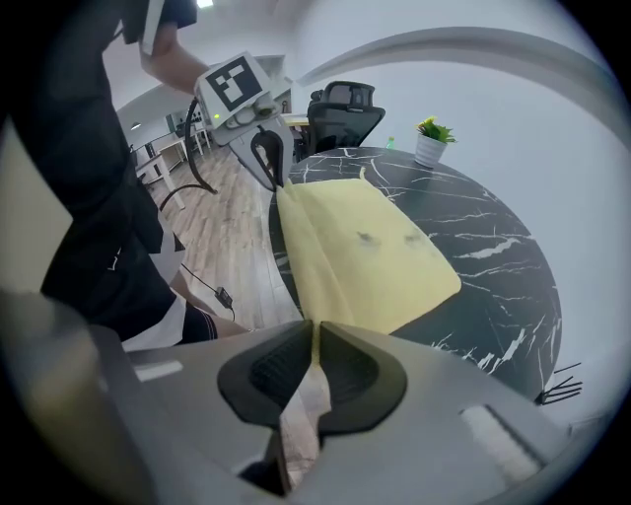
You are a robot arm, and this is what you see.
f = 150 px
Between the spot at pixel (309, 197) and the spot at pixel (382, 140), what's the distance (cm)? Roughly is fine. Number only. Answer: 140
Quick one: depth of the spot at pixel (382, 140) (cm)? Roughly is fine. Number only. Answer: 112
How far does the camera sit from the spot at pixel (309, 197) (cm)? Roughly is fine. Number only. Answer: 24
How far into the scene is the spot at pixel (231, 239), counting from the camera (cm)? Roughly is fine. Number only. Answer: 116
is the spot at pixel (311, 278) more distant from the lens than the spot at pixel (320, 126)
Yes or no? Answer: No
Checking: how far is the spot at pixel (383, 317) from my camera right now (cm)? Roughly is fine. Number only. Answer: 13
Quick one: depth of the spot at pixel (335, 246) (cm)? Roughly is fine. Number only. Answer: 17
